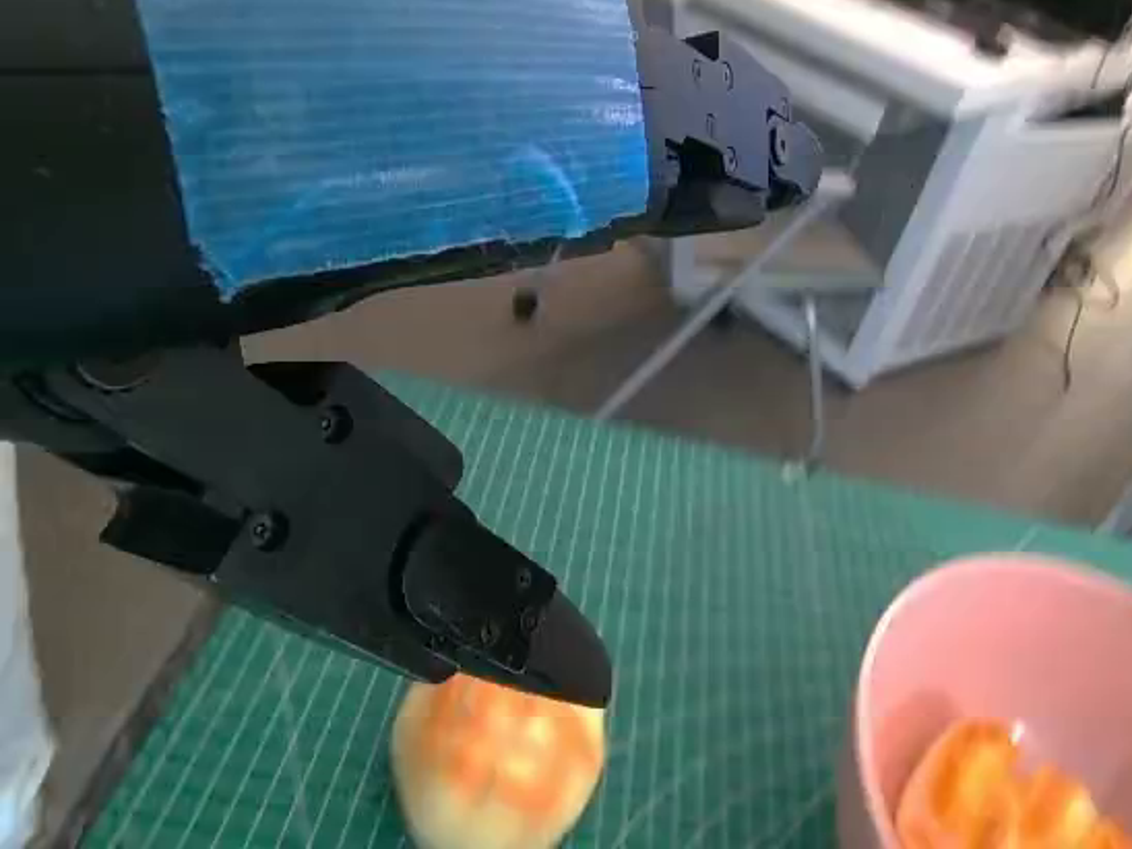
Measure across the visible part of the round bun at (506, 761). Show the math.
Real span ~ 7.2 cm
Edge pixels: (391, 761), (604, 761)
Span in pixels = 604 - 391 = 213 px
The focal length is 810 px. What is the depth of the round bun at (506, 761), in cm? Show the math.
Distance from the camera = focal length * real span / span in pixels = 810 * 7.2 / 213 = 27.4 cm
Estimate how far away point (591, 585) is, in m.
0.390
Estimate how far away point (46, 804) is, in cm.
26.3
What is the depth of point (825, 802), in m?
0.329
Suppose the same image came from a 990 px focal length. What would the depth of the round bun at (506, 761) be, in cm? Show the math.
Distance from the camera = focal length * real span / span in pixels = 990 * 7.2 / 213 = 33.5 cm
